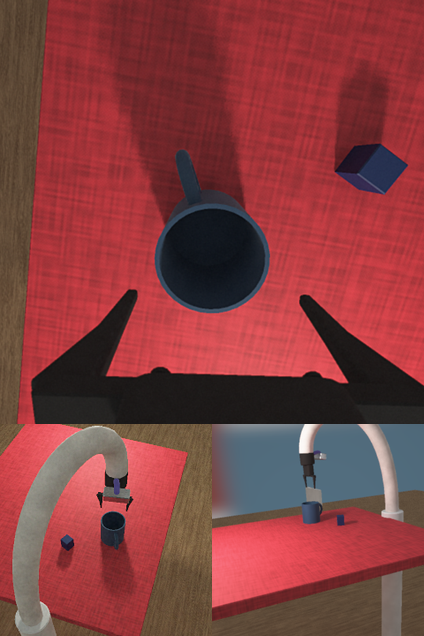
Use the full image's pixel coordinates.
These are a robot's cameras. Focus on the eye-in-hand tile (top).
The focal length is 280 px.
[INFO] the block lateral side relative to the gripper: right
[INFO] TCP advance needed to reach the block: 10.7 cm
